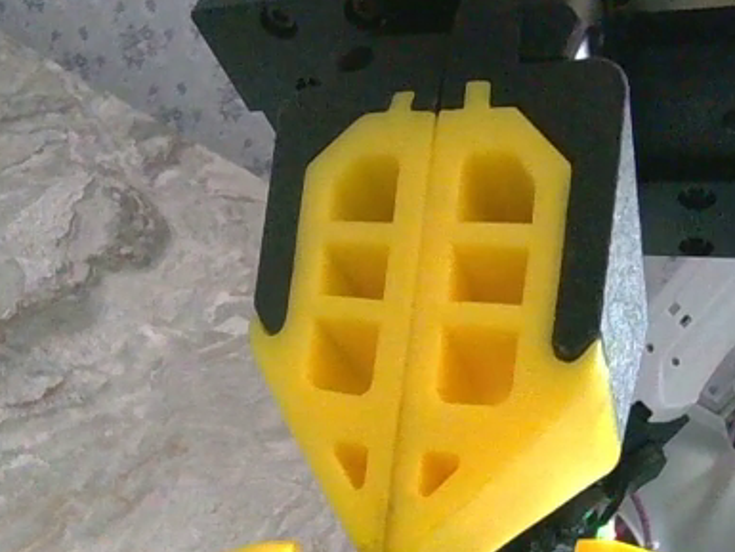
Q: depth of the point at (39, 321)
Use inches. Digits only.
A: 20.0
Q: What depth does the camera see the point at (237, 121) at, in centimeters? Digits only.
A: 83.3
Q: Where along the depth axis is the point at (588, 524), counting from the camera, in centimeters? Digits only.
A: 53.2
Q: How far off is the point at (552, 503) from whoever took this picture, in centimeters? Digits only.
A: 10.4
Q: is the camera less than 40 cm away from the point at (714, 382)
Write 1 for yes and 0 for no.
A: 0
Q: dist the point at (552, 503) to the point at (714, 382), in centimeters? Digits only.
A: 80.8
